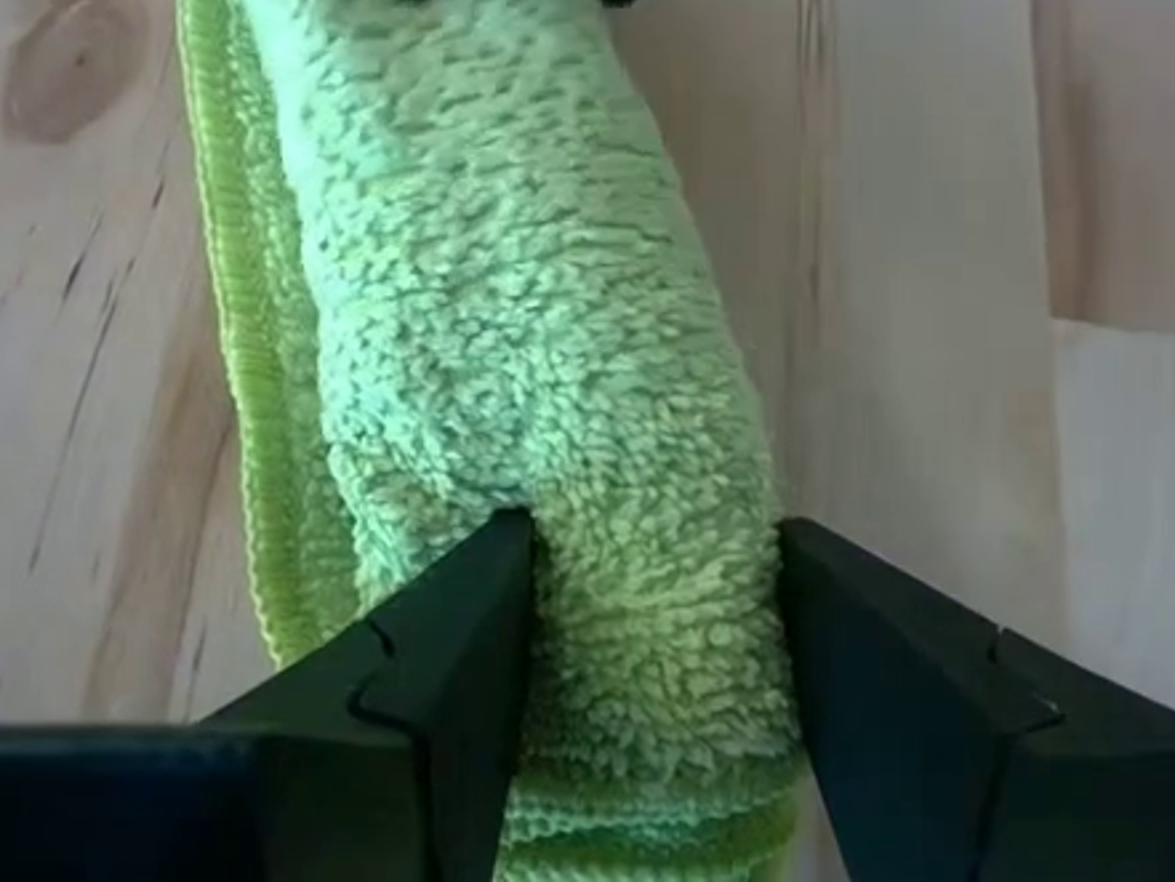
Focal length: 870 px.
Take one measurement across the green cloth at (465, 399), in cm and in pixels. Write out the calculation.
Physical size ~ 6.5 cm
Endpoints: (241, 430), (740, 363)
Size in pixels = sqrt((740 - 241)**2 + (430 - 363)**2) = 503 px
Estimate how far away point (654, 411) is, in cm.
9.5
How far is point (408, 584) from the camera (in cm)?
8.2
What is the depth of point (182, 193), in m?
0.138
